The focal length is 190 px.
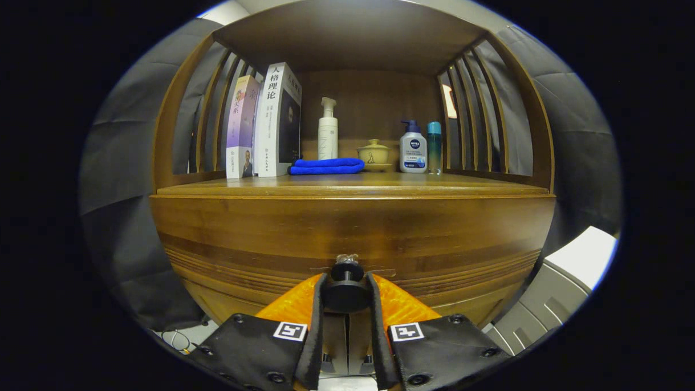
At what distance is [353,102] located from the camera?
0.462m

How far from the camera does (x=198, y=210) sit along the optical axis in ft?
0.482

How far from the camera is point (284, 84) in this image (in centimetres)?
28.7

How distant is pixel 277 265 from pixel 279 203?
0.220 ft

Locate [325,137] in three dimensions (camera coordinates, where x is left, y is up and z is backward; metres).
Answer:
(0.047, 0.144, -0.381)

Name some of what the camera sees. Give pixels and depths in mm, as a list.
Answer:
- drawer knob (346, 290): 109 mm

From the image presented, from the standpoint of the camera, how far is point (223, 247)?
0.151 meters

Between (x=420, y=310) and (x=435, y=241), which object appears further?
(x=435, y=241)

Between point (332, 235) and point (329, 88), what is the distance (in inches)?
19.73

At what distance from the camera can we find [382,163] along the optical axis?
0.394 m

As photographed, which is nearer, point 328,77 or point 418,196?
point 418,196

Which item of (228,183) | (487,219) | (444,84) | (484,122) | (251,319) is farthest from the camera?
(444,84)

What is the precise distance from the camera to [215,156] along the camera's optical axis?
0.296 m

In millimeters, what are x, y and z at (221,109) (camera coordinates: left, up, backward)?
(261, 207, -278)

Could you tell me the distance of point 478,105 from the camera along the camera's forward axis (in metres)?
0.271

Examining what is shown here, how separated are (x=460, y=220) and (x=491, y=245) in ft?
0.192

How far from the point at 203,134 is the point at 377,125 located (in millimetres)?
420

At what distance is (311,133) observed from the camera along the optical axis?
47.7cm
